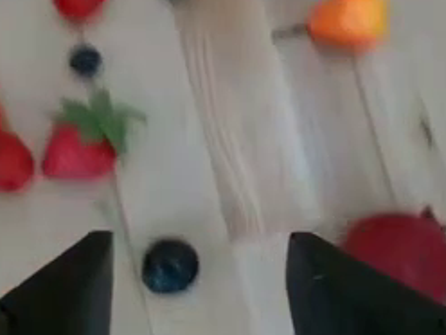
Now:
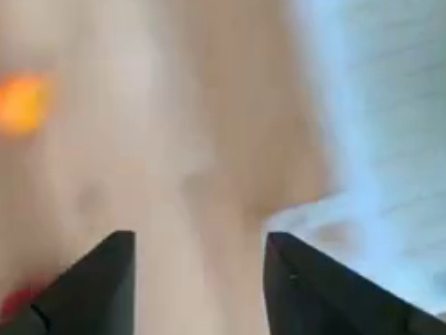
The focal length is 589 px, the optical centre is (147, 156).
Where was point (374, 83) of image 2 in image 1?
out of view
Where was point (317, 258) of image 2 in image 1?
on the gripper
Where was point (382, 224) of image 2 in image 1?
out of view
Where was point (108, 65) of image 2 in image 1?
out of view
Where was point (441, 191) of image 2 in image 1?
out of view
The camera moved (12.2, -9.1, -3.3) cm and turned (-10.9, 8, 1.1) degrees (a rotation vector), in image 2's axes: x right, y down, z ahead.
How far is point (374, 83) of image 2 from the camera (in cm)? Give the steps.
In image 1: out of view, so can't triangulate
Estimated depth ~ 18.7 cm
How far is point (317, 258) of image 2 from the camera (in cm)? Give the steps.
In image 1: it moves with the camera, so can't triangulate
Estimated depth ~ 9.3 cm
